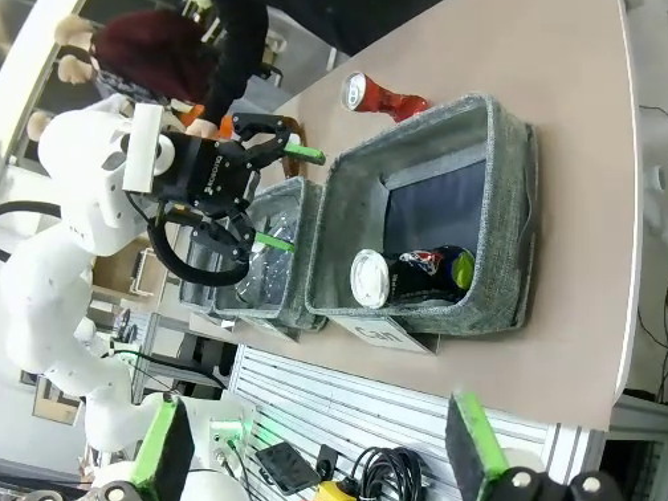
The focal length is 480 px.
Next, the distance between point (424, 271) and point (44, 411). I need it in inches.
Roughly 146.2 inches.
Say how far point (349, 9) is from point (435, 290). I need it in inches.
Roughly 25.7 inches.
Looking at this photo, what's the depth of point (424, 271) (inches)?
Roughly 19.3 inches.
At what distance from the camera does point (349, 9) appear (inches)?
Roughly 34.6 inches.
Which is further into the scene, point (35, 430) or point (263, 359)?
Point (35, 430).
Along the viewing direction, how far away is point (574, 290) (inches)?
Roughly 15.7 inches.
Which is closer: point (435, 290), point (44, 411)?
Point (435, 290).
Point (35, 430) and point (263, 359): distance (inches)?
Roughly 225.2 inches.
